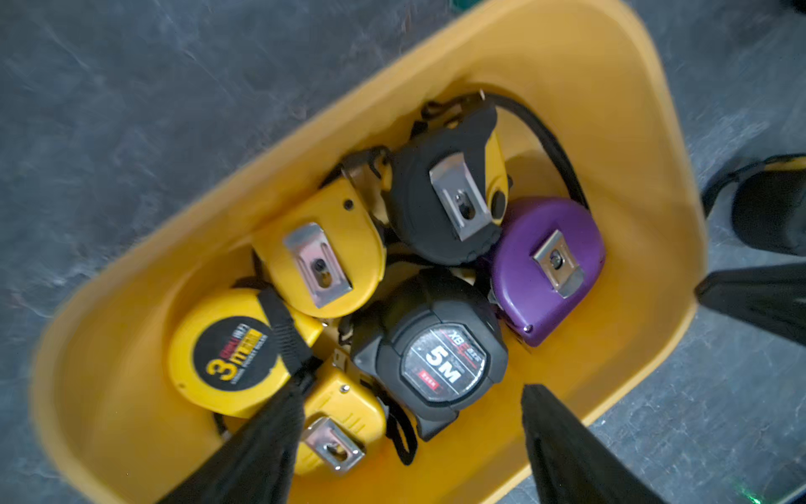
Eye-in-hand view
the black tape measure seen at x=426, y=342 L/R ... right
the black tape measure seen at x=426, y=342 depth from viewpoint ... 0.13 m
